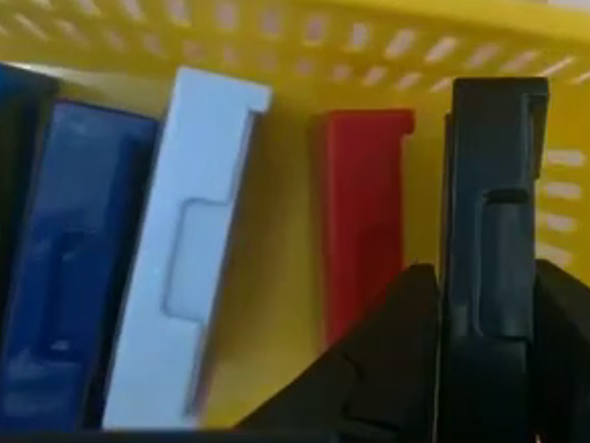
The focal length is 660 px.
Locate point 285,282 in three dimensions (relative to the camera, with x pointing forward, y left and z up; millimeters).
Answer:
(151, 1, -13)

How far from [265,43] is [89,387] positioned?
0.214 ft

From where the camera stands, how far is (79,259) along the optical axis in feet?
0.376

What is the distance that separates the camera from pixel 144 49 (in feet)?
0.426

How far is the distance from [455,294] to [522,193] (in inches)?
0.64

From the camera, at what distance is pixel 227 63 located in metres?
0.132

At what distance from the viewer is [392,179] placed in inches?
4.85

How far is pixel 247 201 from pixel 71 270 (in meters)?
0.044

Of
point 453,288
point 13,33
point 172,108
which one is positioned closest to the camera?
point 453,288

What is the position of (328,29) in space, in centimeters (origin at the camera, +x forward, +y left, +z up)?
(10.3, -0.5, 3.0)

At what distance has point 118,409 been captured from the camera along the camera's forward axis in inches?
4.67

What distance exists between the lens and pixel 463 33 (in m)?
0.095

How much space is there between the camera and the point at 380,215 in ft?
0.404

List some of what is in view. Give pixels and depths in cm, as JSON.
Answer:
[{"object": "black block", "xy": [489, 207], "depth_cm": 8.5}, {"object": "red block", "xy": [362, 207], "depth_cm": 12.3}]

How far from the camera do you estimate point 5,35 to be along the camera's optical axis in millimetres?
134

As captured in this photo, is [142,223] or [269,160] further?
[269,160]

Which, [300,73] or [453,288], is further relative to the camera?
[300,73]

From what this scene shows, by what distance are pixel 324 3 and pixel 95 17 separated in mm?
43
